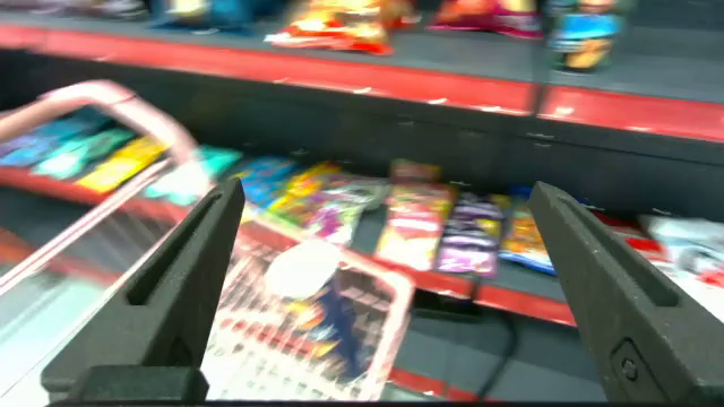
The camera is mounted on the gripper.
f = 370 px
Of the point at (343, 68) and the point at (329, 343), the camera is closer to the point at (329, 343).
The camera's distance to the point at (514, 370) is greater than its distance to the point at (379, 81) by 484 mm.
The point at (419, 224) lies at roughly 805 mm from the camera.
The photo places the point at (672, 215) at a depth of 836 mm.
